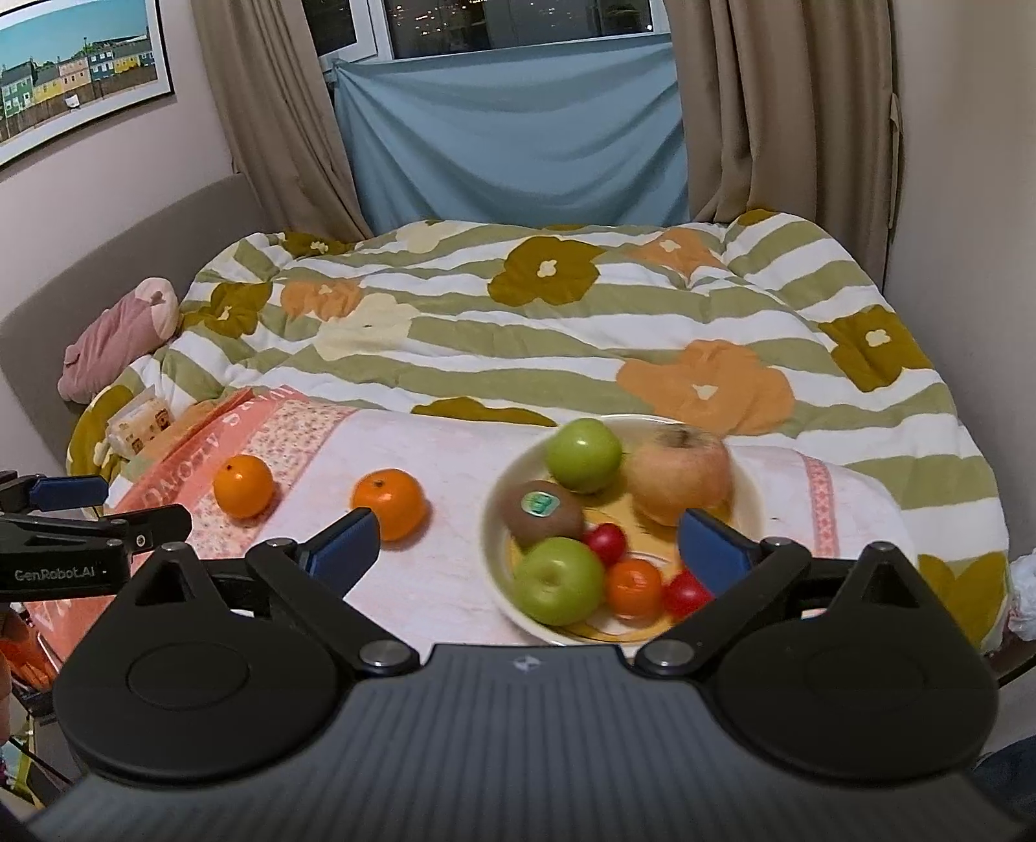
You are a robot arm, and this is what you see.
How wide is the green apple at column 559, row 580, for grasping purposes?
2.1 in
What's the depth to the light blue cloth drape?
53.1 in
Along the viewing direction, how far away is the green apple at column 559, row 580?
10.1 in
